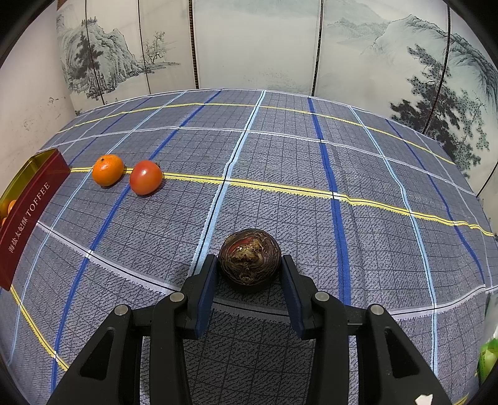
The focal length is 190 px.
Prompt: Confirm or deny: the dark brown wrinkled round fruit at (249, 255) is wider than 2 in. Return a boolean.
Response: false

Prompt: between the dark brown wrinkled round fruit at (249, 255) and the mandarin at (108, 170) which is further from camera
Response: mandarin

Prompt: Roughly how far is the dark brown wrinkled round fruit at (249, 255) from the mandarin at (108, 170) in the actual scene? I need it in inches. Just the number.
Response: 7

